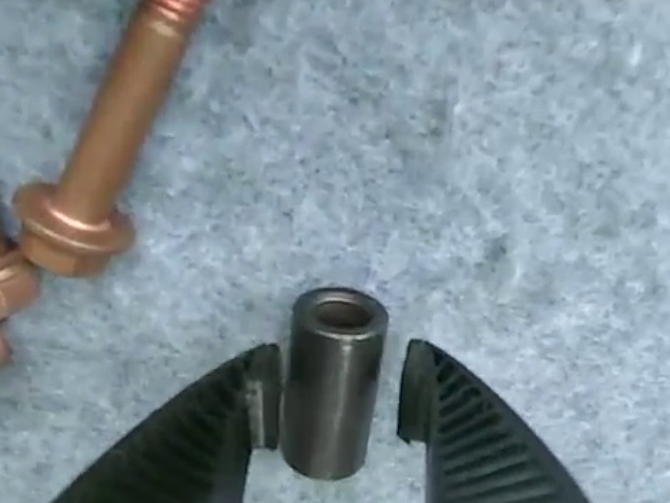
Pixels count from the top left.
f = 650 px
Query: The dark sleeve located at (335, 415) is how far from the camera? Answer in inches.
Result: 4.4 inches.
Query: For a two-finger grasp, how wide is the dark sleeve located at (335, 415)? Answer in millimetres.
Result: 18 millimetres.
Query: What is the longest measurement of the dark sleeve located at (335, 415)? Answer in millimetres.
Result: 34 millimetres.
